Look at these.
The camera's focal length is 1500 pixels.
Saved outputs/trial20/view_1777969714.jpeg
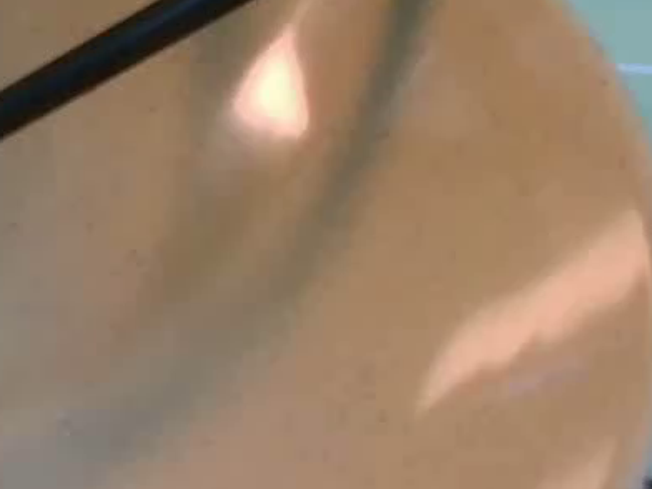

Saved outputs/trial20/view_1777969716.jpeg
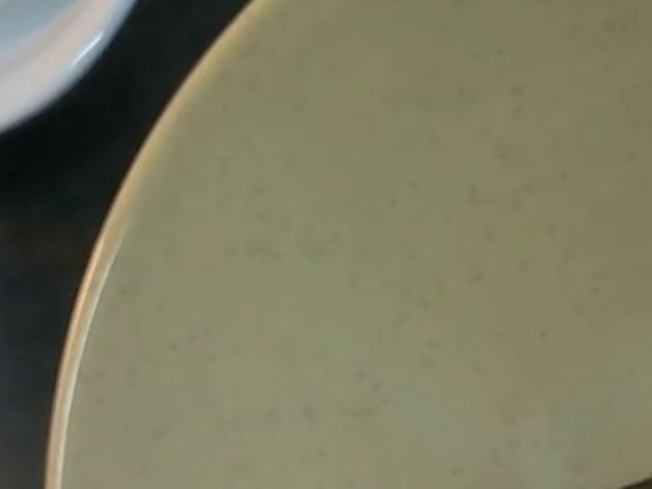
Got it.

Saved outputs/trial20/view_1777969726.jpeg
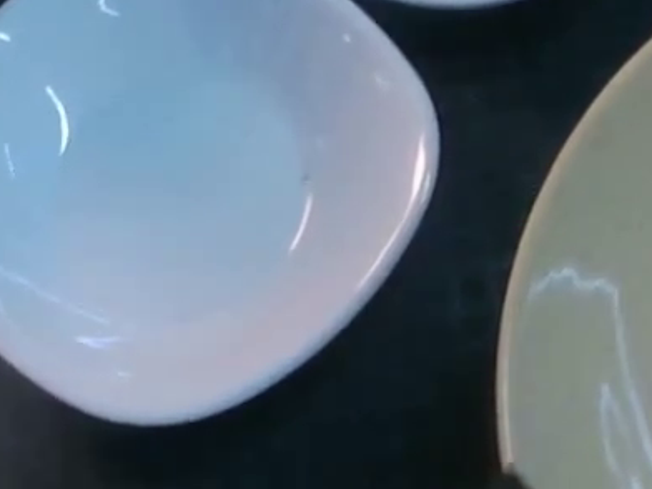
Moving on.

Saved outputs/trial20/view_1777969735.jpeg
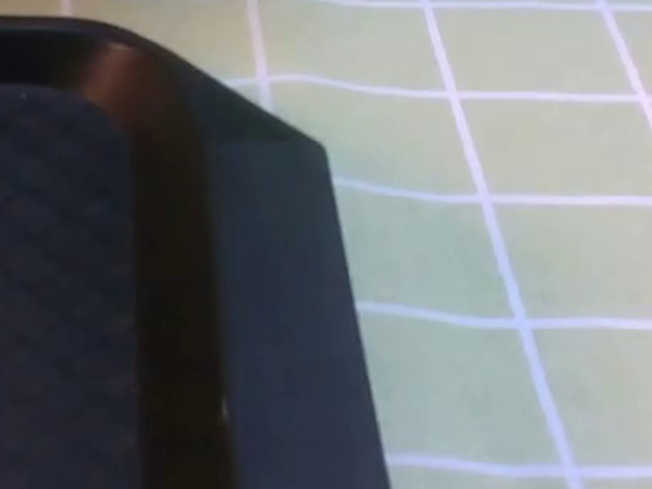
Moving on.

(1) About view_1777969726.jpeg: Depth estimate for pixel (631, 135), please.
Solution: ~12.4 inches.
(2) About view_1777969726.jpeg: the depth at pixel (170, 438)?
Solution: ~14.4 inches.
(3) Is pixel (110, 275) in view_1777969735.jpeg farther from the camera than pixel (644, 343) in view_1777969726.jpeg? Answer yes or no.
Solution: No.
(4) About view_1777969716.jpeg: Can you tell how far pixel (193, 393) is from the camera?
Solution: ~9.5 inches.
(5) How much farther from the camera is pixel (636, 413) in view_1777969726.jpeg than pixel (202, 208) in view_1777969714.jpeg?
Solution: 2.9 inches.
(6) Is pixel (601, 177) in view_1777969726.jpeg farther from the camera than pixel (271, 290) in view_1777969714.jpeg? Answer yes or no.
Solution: Yes.
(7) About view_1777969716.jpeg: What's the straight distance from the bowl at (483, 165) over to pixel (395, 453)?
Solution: ~2.1 inches.
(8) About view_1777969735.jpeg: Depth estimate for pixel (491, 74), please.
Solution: ~14.4 inches.
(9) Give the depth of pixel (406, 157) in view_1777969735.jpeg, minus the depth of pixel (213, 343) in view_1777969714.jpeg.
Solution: 3.8 inches.
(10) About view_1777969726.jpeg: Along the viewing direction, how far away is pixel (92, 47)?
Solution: ~15.0 inches.
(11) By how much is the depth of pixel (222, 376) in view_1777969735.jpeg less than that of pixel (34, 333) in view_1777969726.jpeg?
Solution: 4.4 inches.
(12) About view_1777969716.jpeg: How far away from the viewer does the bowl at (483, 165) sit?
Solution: ~10.2 inches.
